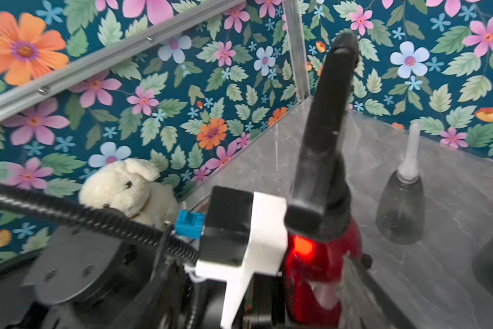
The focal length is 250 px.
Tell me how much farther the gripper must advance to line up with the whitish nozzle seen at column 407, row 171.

27.1cm from the fingertips.

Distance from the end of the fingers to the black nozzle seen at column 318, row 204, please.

Approximately 3.5cm.

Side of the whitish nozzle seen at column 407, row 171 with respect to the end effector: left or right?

From what I can see, right.

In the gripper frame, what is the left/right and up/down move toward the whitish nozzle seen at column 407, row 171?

Move 24.2cm to the right and 14.7cm down.

